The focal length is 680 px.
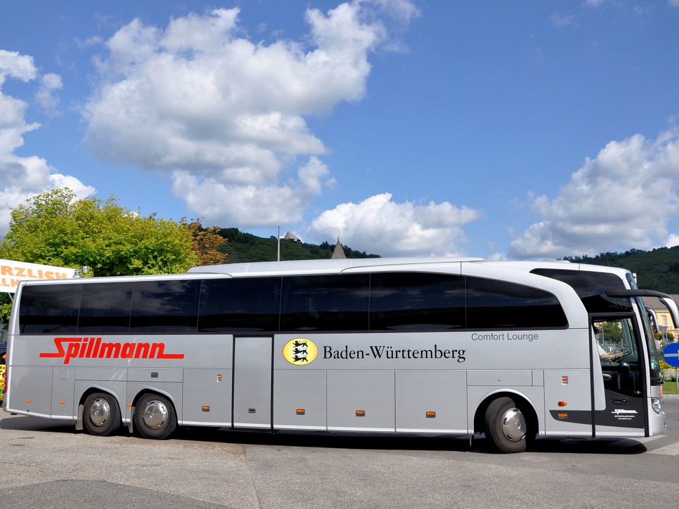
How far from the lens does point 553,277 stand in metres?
12.2

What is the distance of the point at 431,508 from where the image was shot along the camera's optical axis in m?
7.77

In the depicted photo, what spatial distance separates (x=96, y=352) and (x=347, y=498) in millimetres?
8770

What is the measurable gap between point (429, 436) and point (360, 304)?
14.0 ft

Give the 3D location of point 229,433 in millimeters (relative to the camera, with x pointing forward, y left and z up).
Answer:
(16465, 2660, -4319)

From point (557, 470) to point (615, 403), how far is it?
2152 millimetres

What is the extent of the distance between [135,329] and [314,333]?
4.12 meters

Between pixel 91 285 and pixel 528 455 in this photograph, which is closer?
pixel 528 455

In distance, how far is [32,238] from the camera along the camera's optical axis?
40128 millimetres

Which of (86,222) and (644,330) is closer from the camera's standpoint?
(644,330)

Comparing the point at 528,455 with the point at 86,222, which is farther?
the point at 86,222

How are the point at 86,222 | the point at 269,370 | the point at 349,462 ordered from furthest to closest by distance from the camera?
1. the point at 86,222
2. the point at 269,370
3. the point at 349,462

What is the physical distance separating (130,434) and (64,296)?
348 centimetres

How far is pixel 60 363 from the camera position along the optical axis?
611 inches

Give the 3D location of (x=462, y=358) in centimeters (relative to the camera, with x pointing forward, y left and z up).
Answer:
(1239, -224, -189)

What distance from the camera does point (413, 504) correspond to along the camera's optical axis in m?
8.02

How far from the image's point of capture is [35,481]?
9181mm

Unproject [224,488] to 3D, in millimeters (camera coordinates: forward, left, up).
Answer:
(8891, 1501, -3044)

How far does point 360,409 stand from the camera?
510 inches

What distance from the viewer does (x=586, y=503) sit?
802cm

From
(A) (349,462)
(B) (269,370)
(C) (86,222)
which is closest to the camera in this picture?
(A) (349,462)

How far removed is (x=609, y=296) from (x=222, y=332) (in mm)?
7508

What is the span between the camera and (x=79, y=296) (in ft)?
50.6
